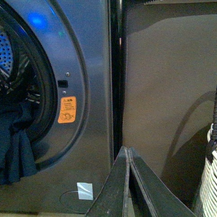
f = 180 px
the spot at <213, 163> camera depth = 23.4 centimetres.
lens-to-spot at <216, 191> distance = 23.1 centimetres.
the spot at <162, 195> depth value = 6.4 centimetres.
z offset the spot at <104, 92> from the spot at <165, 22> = 4.8 centimetres.
